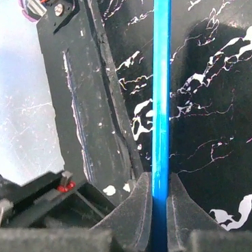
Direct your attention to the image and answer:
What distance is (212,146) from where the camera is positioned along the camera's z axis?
284 mm

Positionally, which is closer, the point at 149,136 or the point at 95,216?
the point at 95,216

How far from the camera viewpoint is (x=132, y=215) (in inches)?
3.50

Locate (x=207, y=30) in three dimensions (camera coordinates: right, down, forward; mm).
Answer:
(84, -98, 300)

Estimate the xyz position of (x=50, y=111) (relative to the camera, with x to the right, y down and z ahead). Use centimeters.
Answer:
(-12.1, -2.3, 50.4)

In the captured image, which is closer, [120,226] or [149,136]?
[120,226]

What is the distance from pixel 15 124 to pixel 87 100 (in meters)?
0.22

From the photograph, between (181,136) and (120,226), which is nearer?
(120,226)

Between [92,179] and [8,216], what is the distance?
0.24m

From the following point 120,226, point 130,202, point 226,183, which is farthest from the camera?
point 226,183

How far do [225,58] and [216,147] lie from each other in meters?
0.09

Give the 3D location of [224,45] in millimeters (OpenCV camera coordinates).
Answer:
(97, -79, 284)

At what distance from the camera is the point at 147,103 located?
1.153 feet

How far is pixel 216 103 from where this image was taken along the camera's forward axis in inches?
11.24

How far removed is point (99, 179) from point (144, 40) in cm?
18.8

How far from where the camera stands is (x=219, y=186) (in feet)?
0.90

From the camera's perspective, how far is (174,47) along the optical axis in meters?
0.33

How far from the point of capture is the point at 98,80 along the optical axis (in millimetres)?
424

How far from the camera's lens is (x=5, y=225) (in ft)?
0.58

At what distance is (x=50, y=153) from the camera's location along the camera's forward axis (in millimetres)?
494

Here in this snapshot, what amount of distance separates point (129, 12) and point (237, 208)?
27.3cm

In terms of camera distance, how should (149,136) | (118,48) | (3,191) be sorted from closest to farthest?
(3,191) → (149,136) → (118,48)

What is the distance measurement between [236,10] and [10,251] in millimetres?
300
